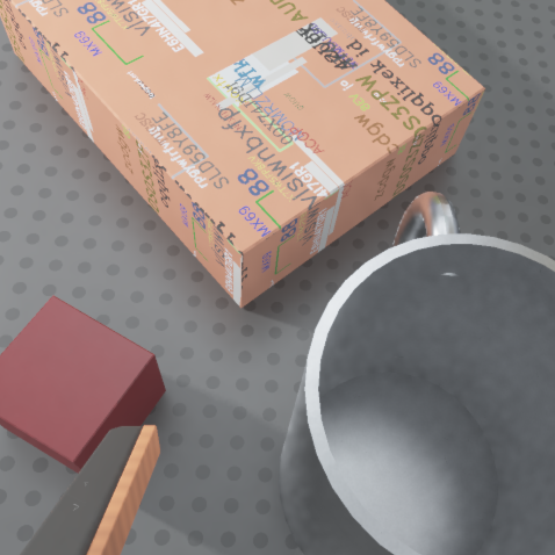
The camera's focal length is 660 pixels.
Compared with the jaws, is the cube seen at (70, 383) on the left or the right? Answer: Left.
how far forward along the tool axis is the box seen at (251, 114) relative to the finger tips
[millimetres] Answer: About 169 mm.
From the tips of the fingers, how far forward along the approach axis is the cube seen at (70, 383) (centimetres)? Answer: About 8.1 cm.
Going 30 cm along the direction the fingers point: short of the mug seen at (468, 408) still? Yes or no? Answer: No.
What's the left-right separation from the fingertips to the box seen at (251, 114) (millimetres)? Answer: 50 mm left.
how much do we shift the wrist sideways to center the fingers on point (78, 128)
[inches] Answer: 5.3 in left.
